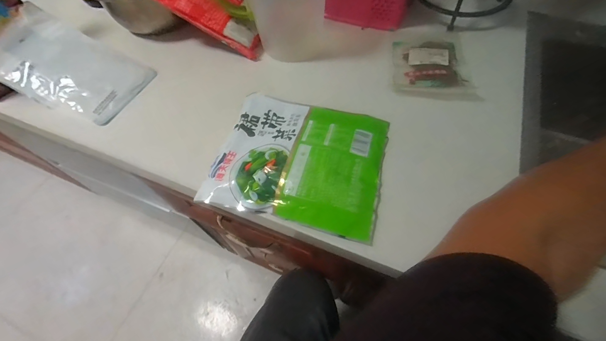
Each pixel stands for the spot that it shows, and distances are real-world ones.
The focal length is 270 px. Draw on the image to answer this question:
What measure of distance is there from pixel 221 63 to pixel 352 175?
30.8 cm

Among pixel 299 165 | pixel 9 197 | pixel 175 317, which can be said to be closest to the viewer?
pixel 299 165

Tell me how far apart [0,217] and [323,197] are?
1.899 m

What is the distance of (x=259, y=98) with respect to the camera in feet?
1.314

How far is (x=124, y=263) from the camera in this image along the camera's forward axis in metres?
1.194

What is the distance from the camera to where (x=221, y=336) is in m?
1.019

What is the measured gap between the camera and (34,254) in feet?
4.139

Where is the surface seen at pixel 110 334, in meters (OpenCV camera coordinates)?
(-0.743, 0.632, 1.058)

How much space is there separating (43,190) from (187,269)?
0.962m

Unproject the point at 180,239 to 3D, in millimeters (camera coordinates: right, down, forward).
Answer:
(-516, 293, 1159)

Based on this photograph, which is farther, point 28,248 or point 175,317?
point 28,248

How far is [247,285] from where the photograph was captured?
1.105m

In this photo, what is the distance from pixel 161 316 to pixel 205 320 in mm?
179

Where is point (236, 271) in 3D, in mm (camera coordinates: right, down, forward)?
(-272, 415, 1127)

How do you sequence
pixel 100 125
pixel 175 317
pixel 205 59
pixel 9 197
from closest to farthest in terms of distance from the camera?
pixel 100 125 → pixel 205 59 → pixel 175 317 → pixel 9 197

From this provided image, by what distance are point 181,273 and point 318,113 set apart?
1.046m

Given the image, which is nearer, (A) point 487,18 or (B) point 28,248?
(A) point 487,18

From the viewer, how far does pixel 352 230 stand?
29.7 centimetres

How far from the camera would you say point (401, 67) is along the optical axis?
429 mm

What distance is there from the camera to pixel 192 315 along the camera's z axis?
41.82 inches

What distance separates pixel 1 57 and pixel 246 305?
99.0cm

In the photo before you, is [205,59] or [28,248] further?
[28,248]

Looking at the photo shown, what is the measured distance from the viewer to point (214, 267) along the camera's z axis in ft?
3.720
